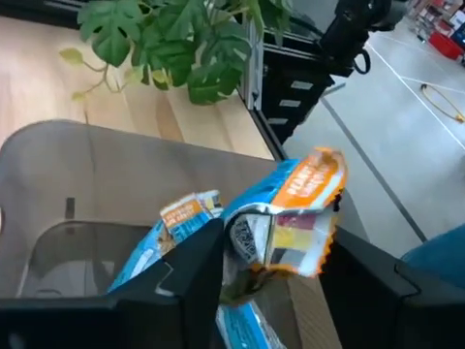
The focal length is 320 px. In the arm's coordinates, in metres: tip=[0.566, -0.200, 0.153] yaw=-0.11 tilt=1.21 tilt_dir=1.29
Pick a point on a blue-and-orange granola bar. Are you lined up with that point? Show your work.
Blue-and-orange granola bar: at (291, 208)
Going straight down, the gripper lands at: (270, 232)
Error right in the image ≈ -0.011 m, ignoring height (the point only appears right of the landing spot because of the viewpoint)
Error up in the image ≈ -0.018 m, ignoring height (the point only appears above the landing spot because of the viewpoint)
Image right, in the arm's axes = (cos(yaw), sin(yaw)) = (cos(-0.11), sin(-0.11)) = (0.994, -0.110)
Image up, in the arm's axes = (-sin(yaw), cos(yaw)) = (0.110, 0.994)
Move = error right × image right + error up × image up = -0.011 × (0.994, -0.110) + (-0.018) × (0.110, 0.994) = (-0.013, -0.017) m
New position = tip + move = (0.566, -0.200) + (-0.013, -0.017) = (0.553, -0.217) m
Distance to move = √((-0.013)² + (-0.017)²) = 0.021 m
Lined up (within 0.02 m)? 0.021 ≥ 0.02, so no
